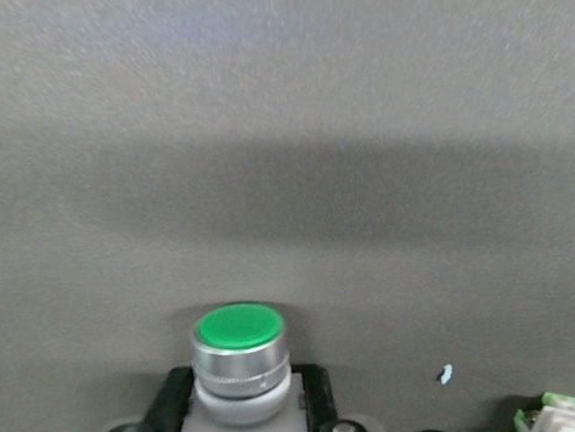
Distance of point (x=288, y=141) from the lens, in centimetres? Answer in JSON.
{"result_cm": 13.5}
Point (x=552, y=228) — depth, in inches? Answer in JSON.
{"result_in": 5.7}
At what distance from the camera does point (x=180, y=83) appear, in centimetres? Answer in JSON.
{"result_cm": 12.9}
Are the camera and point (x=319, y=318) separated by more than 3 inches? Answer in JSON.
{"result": true}
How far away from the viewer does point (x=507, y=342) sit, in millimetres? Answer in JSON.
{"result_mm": 156}
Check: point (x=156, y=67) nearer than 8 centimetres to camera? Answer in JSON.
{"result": false}
